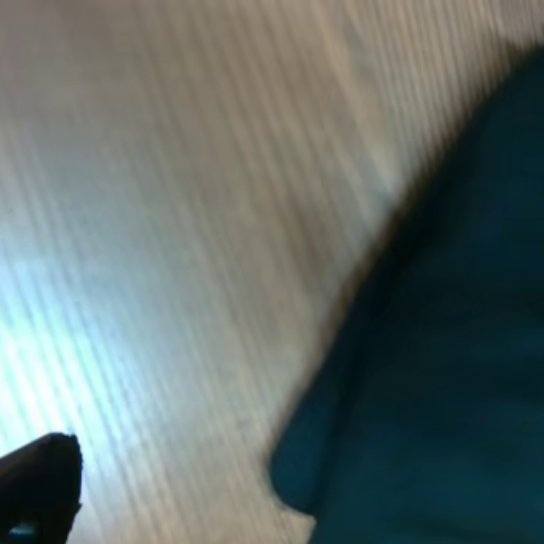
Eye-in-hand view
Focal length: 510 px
Q1. Work out how far left or right the black cloth at <518, 295> is from the claw. In cm, please.
A1. Right by 6 centimetres

Q2. How far forward of the tool tip is the black cloth at <518, 295>, along the tool axis, in cm?
A2. 8 centimetres

